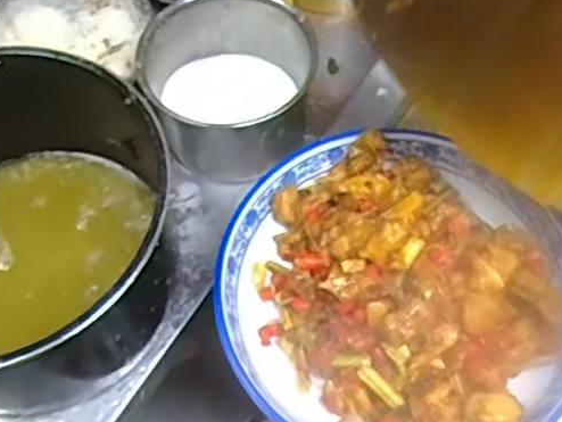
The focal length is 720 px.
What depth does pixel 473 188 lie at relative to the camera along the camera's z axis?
55.2 cm

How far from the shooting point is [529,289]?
1.572 ft

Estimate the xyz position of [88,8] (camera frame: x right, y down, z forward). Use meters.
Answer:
(-0.179, -0.188, 0.667)

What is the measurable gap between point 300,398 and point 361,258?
10.4 cm

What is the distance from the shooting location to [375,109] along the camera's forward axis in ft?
2.097

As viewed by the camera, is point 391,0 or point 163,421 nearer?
point 391,0

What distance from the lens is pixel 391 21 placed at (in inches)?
16.96

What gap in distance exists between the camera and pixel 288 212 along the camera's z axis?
53.0 centimetres

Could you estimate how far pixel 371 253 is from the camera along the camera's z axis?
48.1cm

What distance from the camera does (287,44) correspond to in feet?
1.946

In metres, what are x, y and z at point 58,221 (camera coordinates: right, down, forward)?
(-0.176, 0.008, 0.570)

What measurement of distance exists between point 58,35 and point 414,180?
0.343 metres

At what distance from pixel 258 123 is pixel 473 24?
18.2 cm

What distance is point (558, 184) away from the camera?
1.487 feet

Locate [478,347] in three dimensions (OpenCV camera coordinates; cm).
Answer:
(12.9, 8.9, 47.2)

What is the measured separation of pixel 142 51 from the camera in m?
0.559

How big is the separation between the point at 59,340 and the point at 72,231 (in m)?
0.176

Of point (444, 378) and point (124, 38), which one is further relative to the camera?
point (124, 38)

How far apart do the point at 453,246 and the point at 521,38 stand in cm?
15.4

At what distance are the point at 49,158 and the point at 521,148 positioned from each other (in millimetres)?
370

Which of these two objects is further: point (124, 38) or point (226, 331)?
point (124, 38)

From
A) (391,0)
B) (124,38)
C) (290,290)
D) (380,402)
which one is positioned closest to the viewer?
(391,0)

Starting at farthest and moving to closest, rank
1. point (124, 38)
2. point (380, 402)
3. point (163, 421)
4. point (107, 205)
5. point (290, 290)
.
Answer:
point (163, 421) → point (124, 38) → point (107, 205) → point (290, 290) → point (380, 402)
